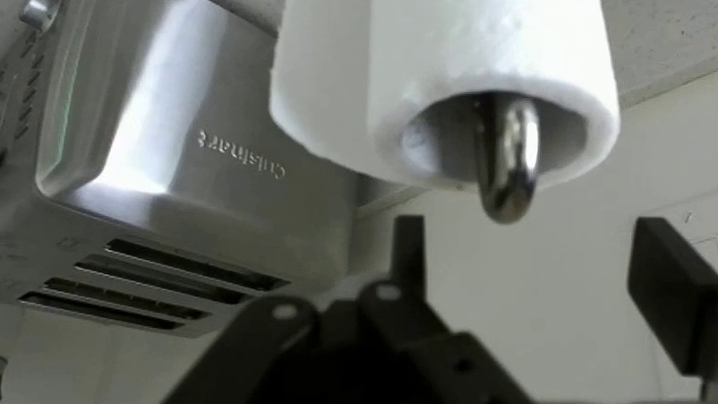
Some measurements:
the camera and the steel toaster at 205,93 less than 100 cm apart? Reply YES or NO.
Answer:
YES
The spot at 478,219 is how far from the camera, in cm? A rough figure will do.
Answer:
It's about 54 cm away.
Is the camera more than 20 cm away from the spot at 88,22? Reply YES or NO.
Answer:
YES
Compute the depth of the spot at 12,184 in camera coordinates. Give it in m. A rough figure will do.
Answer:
Maybe 0.44 m.
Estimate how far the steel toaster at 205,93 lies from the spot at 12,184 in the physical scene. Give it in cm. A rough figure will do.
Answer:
Roughly 14 cm in a straight line.
